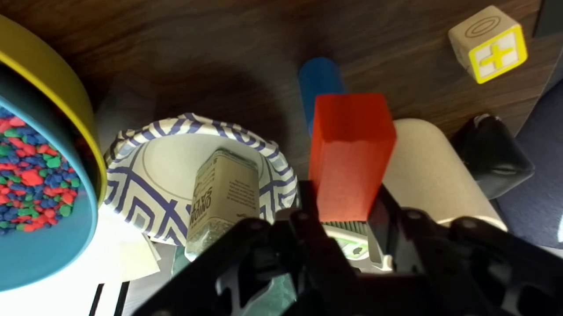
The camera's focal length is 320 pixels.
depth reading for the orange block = 13.9 cm
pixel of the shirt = no shirt visible
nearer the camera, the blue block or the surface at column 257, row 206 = the blue block
